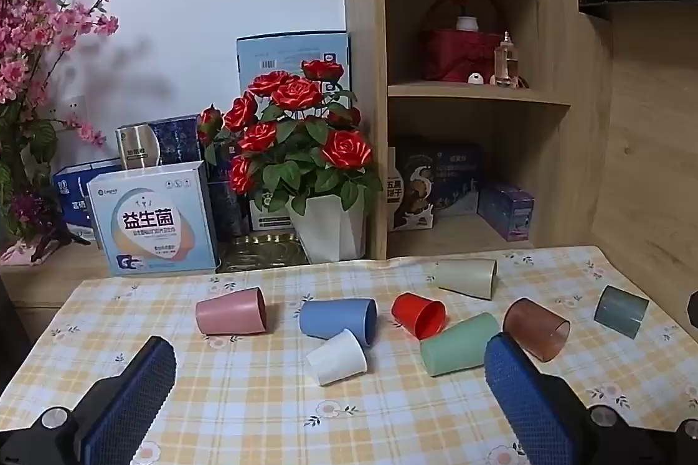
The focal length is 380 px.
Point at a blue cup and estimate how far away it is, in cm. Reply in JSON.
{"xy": [321, 317], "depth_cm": 54.7}
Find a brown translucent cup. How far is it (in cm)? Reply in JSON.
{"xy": [535, 328], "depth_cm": 48.1}
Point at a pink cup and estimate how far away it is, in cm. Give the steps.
Location: (231, 314)
Endpoints: (227, 294), (234, 334)
Size in pixels = √((234 − 227)² + (334 − 294)²) = 41 px
Physical size ≈ 6.2 cm
Depth = focal length × physical size / size in pixels = 380 × 6.2 / 41 = 57.5 cm
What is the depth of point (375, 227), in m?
0.746
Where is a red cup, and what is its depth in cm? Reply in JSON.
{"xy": [418, 314], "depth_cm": 53.6}
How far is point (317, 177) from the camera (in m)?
0.643
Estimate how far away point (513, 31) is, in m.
0.807
